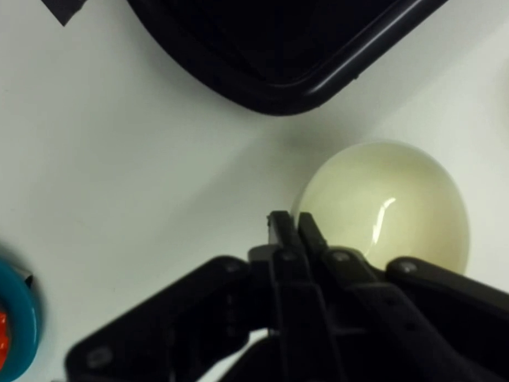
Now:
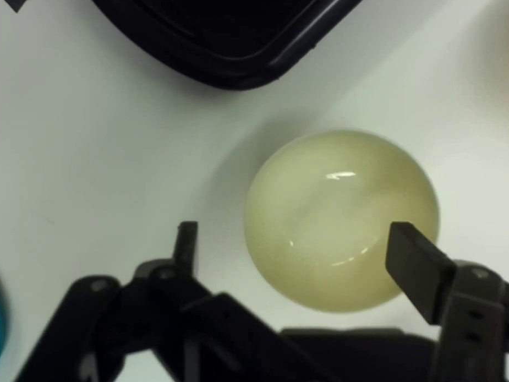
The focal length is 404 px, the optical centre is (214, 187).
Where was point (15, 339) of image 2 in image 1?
[51, 336]
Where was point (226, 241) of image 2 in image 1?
hidden
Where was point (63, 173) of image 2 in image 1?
[100, 182]
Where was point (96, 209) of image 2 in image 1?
[130, 218]
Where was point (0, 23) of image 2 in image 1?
[44, 35]
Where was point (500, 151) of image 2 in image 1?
out of view
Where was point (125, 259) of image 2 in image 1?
[157, 267]
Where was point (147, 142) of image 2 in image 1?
[183, 156]
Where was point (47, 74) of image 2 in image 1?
[88, 86]
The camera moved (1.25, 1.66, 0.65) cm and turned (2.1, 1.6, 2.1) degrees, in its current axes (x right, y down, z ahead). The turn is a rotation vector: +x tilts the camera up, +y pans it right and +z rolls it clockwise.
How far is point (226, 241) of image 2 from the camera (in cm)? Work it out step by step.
Same point in image 1: hidden, so can't triangulate
Depth by eye ≈ 22.1 cm
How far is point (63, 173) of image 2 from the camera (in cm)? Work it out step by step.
Same point in image 1: (100, 182)
Lens distortion: small
Corrected for the turn = (100, 182) rotated by (-2.1, -1.6, -2.1) degrees = (88, 201)
Parallax in y = 201 - 173 = 28 px
Pixels from centre = 201 - 187 = 14 px
Depth = (focal length × move down - pixels from centre × move ahead) / parallax = (404 × 1.66 - 14 × 0.65) / 28 = (670.64 - 9.1) / 28 = 661.54 / 28 = 23.6 cm
